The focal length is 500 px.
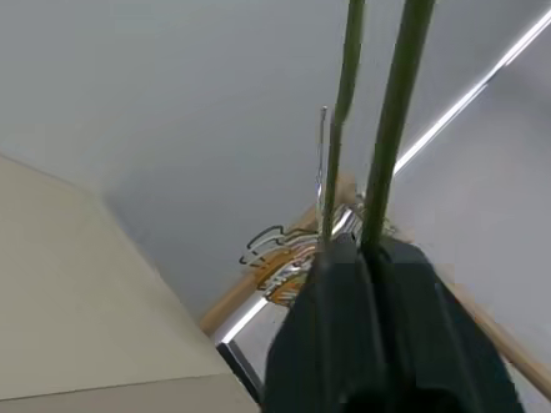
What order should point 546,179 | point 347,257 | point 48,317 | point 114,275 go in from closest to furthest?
1. point 347,257
2. point 48,317
3. point 114,275
4. point 546,179

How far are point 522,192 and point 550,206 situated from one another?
6.8 cm

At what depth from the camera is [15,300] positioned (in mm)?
490

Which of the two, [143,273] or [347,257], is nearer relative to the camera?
[347,257]

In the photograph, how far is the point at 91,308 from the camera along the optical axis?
586 millimetres

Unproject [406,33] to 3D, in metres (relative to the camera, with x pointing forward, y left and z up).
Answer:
(0.073, -0.020, 0.026)

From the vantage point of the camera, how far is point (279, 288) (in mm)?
654

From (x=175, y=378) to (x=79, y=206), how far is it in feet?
1.19

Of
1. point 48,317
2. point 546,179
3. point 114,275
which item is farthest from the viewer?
point 546,179

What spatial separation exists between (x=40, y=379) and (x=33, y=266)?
18.4 cm

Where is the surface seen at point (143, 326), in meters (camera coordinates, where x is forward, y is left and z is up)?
(0.652, 0.171, -0.157)

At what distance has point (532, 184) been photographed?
3.624 ft

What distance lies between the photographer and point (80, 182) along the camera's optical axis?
31.38 inches

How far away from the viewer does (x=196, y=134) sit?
88.6cm

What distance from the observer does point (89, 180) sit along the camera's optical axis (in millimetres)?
804

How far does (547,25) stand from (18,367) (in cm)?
130.9

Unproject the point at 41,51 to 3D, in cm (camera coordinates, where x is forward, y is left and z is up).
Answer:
(62.6, 28.1, 18.8)

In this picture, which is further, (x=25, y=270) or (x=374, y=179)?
(x=25, y=270)

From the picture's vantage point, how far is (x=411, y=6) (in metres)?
0.07

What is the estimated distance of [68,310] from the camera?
1.791 ft

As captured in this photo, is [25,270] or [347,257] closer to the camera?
[347,257]

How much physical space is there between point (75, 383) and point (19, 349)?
0.06m
